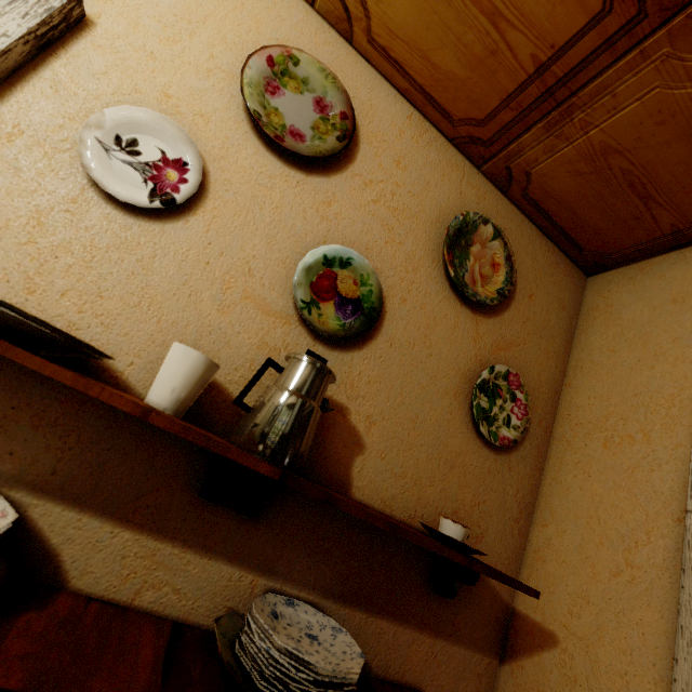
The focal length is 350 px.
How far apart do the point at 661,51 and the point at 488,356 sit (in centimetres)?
98

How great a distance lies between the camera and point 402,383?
114 centimetres

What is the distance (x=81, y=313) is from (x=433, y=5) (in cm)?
133

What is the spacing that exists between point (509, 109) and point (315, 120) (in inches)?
27.2

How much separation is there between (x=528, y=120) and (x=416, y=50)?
457 millimetres

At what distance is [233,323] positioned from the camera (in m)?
0.93

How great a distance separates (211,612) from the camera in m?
0.82

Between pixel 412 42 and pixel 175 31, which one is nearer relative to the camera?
pixel 175 31

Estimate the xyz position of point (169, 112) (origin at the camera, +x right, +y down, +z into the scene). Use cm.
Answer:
(-48, -63, 94)

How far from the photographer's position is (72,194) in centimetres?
82

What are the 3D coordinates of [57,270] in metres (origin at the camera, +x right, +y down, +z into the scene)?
(-0.65, -0.17, 0.78)

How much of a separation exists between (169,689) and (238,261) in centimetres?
90

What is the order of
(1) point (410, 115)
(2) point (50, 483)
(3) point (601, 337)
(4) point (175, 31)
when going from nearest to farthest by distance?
(2) point (50, 483) < (4) point (175, 31) < (1) point (410, 115) < (3) point (601, 337)

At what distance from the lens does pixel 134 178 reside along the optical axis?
0.87 m

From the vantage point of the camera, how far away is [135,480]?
0.79 metres

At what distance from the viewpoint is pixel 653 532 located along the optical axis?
100 cm

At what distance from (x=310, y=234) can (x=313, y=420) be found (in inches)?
23.2

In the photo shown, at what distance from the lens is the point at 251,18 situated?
3.58 ft

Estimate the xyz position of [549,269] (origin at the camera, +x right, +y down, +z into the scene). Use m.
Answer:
(0.93, -0.35, 1.58)

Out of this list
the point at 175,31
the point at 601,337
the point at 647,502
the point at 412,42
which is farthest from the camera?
the point at 601,337

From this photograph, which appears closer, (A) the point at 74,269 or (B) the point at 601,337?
(A) the point at 74,269

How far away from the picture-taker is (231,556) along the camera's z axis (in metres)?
0.85

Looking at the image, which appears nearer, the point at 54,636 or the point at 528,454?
the point at 54,636
